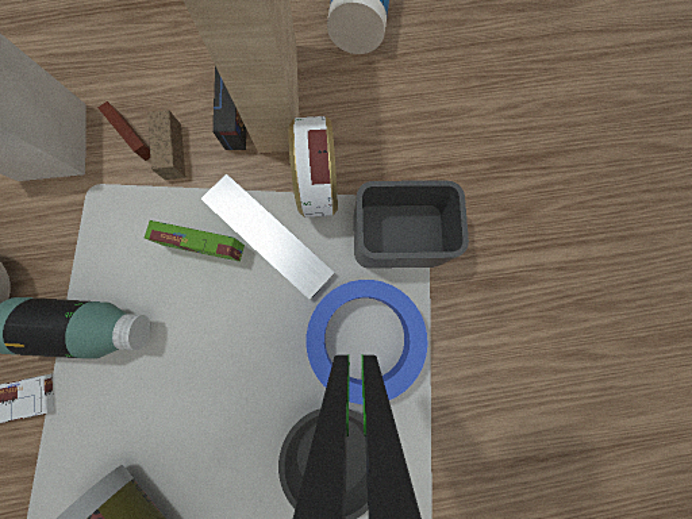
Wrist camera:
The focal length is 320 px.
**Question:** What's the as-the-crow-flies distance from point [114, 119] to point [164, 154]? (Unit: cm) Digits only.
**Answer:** 6.9

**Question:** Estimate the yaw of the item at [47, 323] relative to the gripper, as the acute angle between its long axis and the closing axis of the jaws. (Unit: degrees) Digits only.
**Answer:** 4

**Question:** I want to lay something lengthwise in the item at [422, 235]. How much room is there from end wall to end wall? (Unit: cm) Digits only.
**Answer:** 8.3

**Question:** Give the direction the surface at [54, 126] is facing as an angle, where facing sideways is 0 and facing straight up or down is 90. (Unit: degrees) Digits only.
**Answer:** 0

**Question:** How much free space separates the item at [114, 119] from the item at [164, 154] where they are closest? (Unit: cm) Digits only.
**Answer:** 0.9

